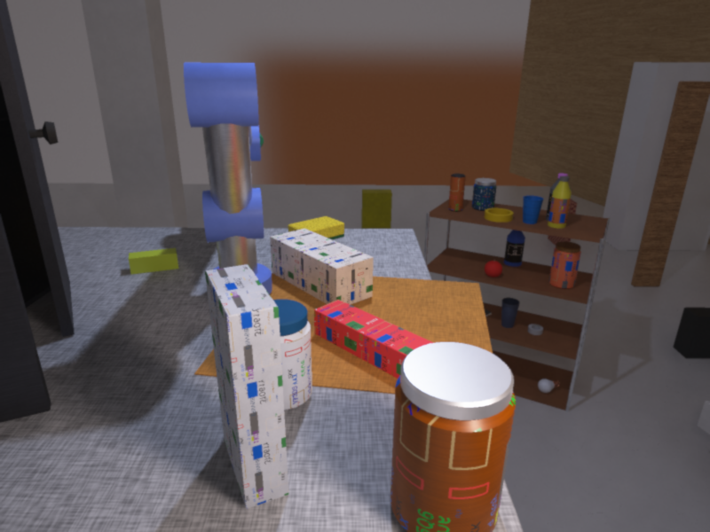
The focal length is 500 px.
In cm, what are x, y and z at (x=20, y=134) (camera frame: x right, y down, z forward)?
(-38.2, -15.1, 57.4)

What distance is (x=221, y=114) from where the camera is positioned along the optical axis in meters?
0.608

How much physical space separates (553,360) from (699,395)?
21.07 inches

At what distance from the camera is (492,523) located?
38.7 cm

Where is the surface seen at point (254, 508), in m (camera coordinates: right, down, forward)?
(-0.084, 0.203, 0.419)

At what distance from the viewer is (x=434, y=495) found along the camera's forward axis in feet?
1.192

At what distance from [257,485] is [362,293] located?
399mm

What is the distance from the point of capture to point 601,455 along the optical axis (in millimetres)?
1641

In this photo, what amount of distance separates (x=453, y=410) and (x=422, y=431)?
0.029 meters

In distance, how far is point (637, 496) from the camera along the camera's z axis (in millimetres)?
1484

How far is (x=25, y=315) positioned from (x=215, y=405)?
0.206 metres

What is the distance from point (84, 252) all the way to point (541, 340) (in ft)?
5.047

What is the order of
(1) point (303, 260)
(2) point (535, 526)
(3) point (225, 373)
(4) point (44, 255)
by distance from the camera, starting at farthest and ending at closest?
(2) point (535, 526) > (1) point (303, 260) > (4) point (44, 255) > (3) point (225, 373)

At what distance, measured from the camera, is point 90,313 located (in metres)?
0.738

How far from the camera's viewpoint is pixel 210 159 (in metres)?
0.665

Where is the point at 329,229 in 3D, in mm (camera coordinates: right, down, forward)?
(-52, -76, 1035)

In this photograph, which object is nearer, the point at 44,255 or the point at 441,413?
the point at 441,413

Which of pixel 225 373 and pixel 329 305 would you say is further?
pixel 329 305

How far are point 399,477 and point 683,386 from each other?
207.7 cm

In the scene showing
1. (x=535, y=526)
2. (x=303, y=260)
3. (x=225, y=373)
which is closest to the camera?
(x=225, y=373)

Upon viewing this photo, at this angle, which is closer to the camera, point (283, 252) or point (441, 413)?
point (441, 413)

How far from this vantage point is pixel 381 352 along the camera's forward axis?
23.47 inches

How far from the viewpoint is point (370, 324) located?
2.079 feet
